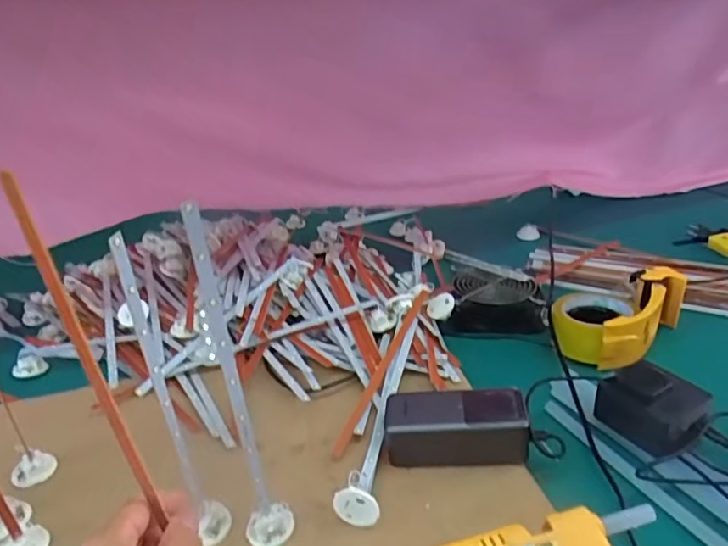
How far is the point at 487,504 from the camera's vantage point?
49.7 cm

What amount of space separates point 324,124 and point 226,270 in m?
0.323

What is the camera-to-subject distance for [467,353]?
73.4 centimetres

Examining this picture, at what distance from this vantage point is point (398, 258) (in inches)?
36.31

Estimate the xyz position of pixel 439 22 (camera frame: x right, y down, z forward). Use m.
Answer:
(0.102, -0.341, 0.763)

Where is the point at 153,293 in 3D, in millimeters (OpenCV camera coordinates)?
(-305, 30, 810)

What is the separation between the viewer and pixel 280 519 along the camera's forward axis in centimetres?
47.1

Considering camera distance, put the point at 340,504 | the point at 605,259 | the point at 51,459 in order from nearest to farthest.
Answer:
1. the point at 340,504
2. the point at 51,459
3. the point at 605,259

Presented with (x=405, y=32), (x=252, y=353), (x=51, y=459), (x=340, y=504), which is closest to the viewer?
(x=340, y=504)

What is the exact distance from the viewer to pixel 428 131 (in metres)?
1.035

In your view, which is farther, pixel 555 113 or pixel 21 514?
pixel 555 113

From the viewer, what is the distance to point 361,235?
92.2cm

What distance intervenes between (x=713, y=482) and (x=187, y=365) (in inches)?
21.84

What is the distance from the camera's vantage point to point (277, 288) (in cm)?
78.1

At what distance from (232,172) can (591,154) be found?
75.6 cm

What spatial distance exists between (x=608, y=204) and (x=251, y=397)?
34.10 inches

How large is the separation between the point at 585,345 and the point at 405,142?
1.761 ft

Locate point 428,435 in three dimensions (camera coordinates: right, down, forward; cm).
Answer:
(5.9, 14.9, 51.3)

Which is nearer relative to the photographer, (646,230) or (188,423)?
(188,423)

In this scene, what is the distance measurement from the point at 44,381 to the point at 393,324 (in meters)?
0.453

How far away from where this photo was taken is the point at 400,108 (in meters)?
0.970

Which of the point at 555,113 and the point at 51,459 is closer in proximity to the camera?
the point at 51,459

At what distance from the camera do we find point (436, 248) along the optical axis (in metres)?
0.950
